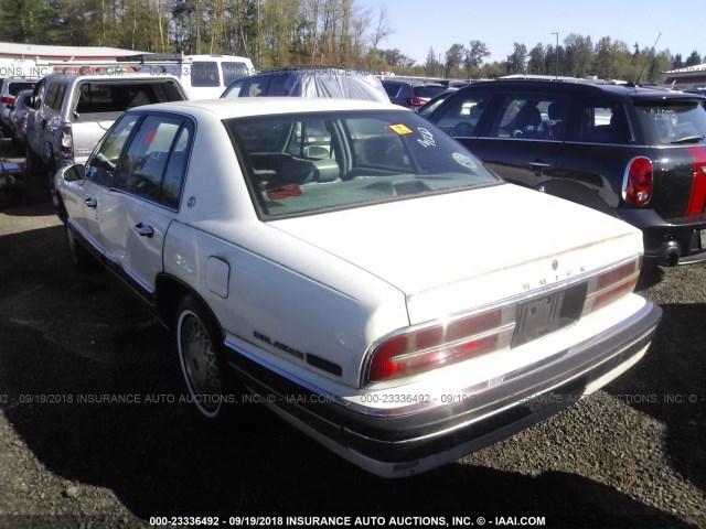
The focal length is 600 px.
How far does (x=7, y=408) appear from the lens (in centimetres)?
333

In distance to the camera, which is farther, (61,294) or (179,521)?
(61,294)

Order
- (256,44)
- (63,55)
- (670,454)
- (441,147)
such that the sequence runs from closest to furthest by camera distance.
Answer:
(670,454)
(441,147)
(63,55)
(256,44)

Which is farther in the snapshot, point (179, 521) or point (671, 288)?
point (671, 288)

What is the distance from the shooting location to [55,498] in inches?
102

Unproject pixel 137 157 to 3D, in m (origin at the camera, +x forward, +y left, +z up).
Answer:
(3.71, 1.33, 0.66)

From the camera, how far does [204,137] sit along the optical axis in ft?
9.78

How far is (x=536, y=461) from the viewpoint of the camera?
2.84 meters

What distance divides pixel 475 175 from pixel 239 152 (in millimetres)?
1376

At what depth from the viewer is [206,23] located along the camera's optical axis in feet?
172

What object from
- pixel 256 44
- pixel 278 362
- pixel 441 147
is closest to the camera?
pixel 278 362

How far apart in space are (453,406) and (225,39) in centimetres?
5692

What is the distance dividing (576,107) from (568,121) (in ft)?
0.44

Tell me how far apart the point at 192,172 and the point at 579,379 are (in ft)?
6.63

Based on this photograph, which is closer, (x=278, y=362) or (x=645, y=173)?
(x=278, y=362)

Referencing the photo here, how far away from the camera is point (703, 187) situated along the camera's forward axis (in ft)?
15.1

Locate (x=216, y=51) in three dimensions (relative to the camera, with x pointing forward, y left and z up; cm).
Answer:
(5259, 1190, 1864)

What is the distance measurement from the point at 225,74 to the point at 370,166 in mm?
13740

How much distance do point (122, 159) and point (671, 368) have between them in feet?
12.1

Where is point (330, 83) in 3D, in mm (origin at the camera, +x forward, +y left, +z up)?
(10203, 383, 3075)

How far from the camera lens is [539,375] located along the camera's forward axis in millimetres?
2355

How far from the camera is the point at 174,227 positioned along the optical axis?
9.79 ft

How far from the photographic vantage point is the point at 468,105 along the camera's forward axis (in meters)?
6.28
